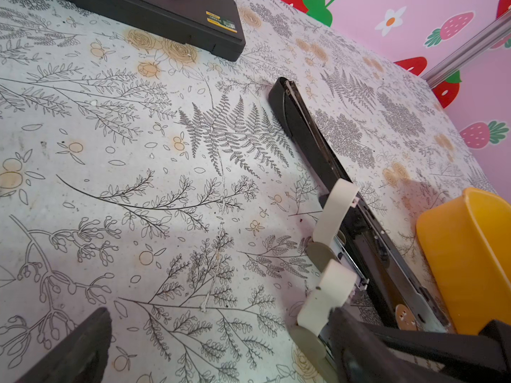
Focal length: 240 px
Query: lateral delta fingertips to the yellow tray at (478, 241)
Measure in inches.
Result: 10.6 to the right
Query: In gripper-forward terms, how far away is the yellow tray at (478, 241) from the tips, in inches?
Result: 5.2
